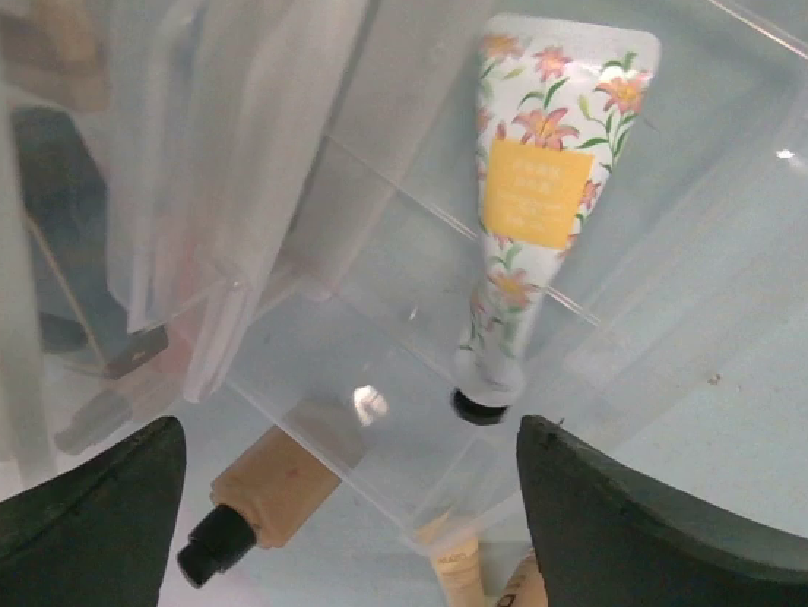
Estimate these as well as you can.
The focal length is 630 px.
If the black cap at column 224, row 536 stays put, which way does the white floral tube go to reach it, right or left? left
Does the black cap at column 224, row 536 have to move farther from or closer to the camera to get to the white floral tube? closer
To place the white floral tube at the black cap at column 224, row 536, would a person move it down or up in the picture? down
